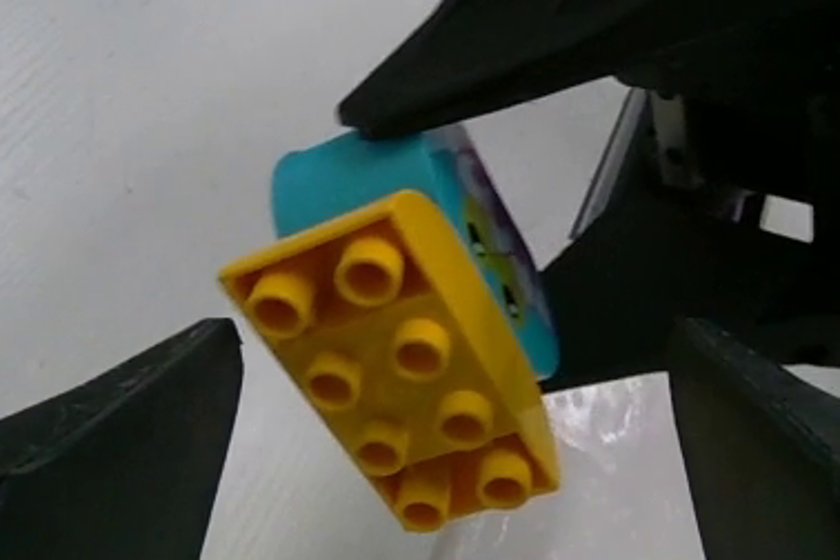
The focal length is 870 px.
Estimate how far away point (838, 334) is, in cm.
18.4
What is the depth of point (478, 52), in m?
0.152
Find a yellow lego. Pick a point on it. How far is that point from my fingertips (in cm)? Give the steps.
Where the fingertips would meet: pixel (447, 336), depth ≈ 14.9 cm
Yellow lego: pixel (374, 307), depth ≈ 13.0 cm
Forward = object depth − fingertip depth = 13.0 − 14.9 = -1.9 cm
Right of the fingertips ≈ -1.0 cm
Down from the fingertips ≈ -0.6 cm
Straight-line distance = √(forward² + right² + down²) = √((-1.9)² + (-1.0)² + (-0.6)²) = 2.2 cm
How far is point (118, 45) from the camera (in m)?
0.343
